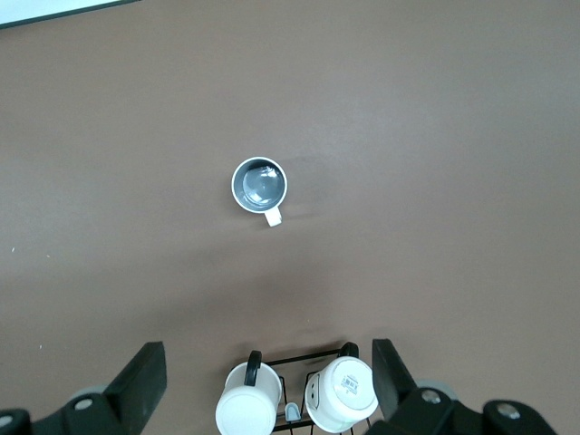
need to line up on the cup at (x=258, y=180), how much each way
4.2 centimeters left, 7.4 centimeters up
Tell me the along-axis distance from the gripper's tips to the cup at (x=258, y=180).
Approximately 44.0 centimeters
